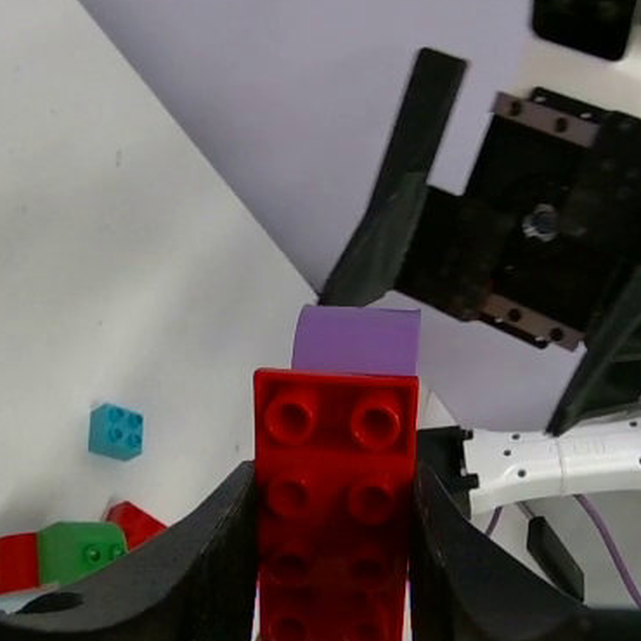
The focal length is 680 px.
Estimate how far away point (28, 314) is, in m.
0.475
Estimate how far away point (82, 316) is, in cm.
51.2
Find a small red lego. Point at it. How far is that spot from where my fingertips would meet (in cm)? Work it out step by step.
Where the fingertips would meet: pixel (336, 474), depth ≈ 14.9 cm
Small red lego: pixel (16, 550), depth ≈ 37.6 cm
Forward = object depth - fingertip depth = 37.6 - 14.9 = 22.7 cm
Right of the fingertips ≈ -18.7 cm
Down from the fingertips ≈ 6.9 cm
Straight-line distance = sqrt(forward^2 + right^2 + down^2) = sqrt(22.7^2 + (-18.7)^2 + 6.9^2) = 30.2 cm
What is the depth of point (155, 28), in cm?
68.3
